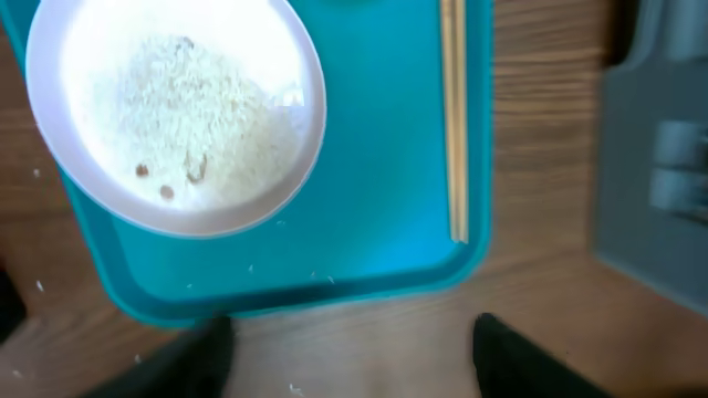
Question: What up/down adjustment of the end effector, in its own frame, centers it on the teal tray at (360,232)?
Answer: Move the gripper 7.8 cm down.

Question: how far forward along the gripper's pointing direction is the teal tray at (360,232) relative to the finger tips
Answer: The teal tray at (360,232) is 17.7 cm ahead.

